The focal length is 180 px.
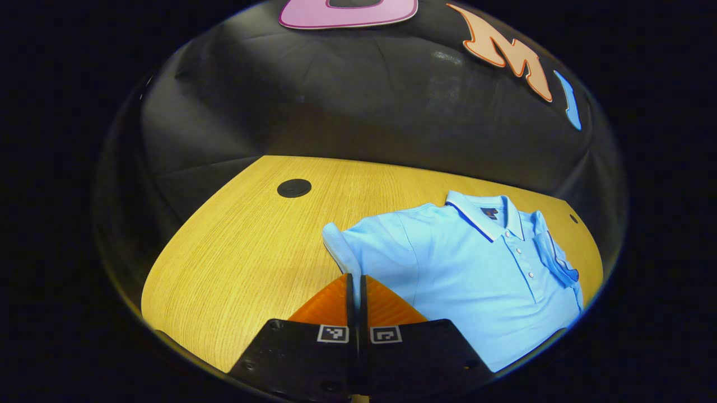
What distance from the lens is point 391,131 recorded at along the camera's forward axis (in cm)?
31.1

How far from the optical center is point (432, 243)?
0.189 m

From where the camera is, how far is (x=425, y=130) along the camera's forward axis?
0.996ft

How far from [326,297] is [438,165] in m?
0.366

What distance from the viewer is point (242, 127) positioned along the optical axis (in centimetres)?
29.3

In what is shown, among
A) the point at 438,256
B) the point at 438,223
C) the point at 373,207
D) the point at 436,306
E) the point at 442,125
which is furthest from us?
the point at 442,125

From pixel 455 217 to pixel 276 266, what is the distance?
23.6 cm

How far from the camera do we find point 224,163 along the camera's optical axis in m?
0.334

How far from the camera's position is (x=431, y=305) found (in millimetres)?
128

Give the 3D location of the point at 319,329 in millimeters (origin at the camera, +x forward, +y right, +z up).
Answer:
(62, -18, -64)

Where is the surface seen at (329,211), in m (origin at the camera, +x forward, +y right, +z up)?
(0.232, -0.039, -0.008)

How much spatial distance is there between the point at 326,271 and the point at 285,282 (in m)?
0.041

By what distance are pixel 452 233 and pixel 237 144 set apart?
45.4 centimetres

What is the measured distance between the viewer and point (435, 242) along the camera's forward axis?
0.191 meters

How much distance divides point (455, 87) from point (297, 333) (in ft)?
1.379

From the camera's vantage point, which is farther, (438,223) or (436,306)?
(438,223)

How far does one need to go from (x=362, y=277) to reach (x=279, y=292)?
3.00 inches

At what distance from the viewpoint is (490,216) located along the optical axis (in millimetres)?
242

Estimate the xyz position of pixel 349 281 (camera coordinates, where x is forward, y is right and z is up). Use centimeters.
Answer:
(12.5, -0.7, -6.5)

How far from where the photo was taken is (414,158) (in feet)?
1.155

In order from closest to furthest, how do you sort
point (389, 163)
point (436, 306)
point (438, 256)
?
point (436, 306), point (438, 256), point (389, 163)

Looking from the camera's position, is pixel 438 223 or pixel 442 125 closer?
pixel 438 223

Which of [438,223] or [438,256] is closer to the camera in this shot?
[438,256]
